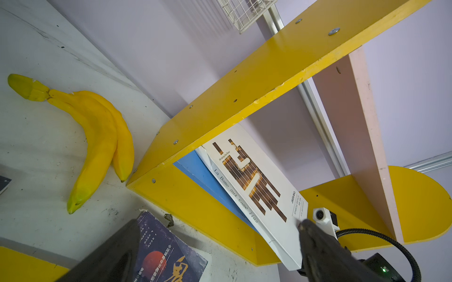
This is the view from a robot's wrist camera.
Q1. Using column numbers that increase to the right, is the column of the yellow banana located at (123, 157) the smaller number compared with the white book located at (269, 200)?
A1. Yes.

Q2. With y pointing up, when moving the mouse from the navy book located at (168, 261) to the yellow banana, is the vertical offset negative or positive?
A2. Positive.

Q3. If the items were listed from top to bottom as they appear in the image, would the white book located at (269, 200) come after the yellow banana?
A3. Yes.

Q4. A vertical line sweeps across the photo from left to right. Which does it reach last, the white book located at (269, 200) or the navy book located at (168, 261)?
A4. The white book.

Q5. Which way, right or left, should you tell someone standing in front of the camera and facing it to turn so the yellow banana is straight ahead?
A5. Right.

Q6. If you push the navy book located at (168, 261) sideways from its left side, as seen from the camera, does it move toward the gripper or away from the gripper?
A6. Toward the gripper.

